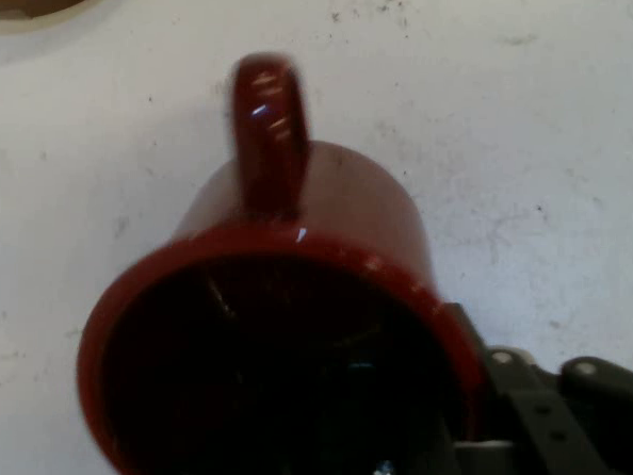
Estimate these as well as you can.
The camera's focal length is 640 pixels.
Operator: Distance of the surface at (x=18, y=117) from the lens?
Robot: 305 millimeters.
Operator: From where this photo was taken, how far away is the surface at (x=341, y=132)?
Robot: 277 millimeters.
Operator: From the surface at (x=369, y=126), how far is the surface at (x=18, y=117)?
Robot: 166 millimeters.
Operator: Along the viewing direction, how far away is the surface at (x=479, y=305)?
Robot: 248 millimeters.
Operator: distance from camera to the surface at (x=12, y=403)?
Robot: 265 millimeters.
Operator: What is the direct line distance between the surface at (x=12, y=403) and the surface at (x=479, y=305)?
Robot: 192 millimeters.
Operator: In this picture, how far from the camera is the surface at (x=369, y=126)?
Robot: 276 millimeters.
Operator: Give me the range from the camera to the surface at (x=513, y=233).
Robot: 254 millimeters.
